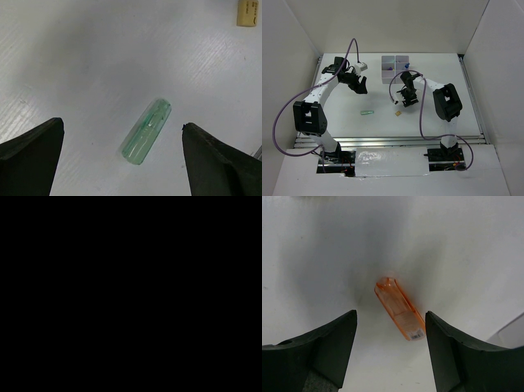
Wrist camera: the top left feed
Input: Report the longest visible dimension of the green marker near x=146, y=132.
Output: 3.4 inches
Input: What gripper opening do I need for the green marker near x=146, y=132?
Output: 1.2 inches
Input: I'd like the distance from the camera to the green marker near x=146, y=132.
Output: 11.9 inches
